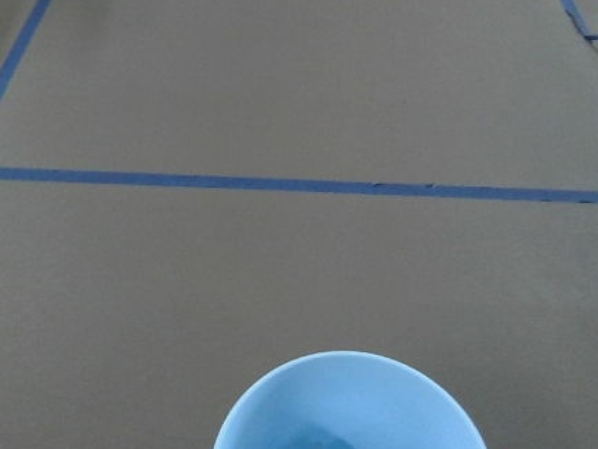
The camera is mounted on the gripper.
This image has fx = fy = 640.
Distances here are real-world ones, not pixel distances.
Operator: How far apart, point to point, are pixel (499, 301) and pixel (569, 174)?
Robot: approx. 111 mm
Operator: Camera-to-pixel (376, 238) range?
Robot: approx. 338 mm
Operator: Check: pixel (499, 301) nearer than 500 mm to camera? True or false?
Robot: true
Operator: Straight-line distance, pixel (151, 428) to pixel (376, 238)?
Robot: approx. 148 mm
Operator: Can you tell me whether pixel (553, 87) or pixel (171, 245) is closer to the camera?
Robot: pixel (171, 245)
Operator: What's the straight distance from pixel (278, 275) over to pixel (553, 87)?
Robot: approx. 245 mm
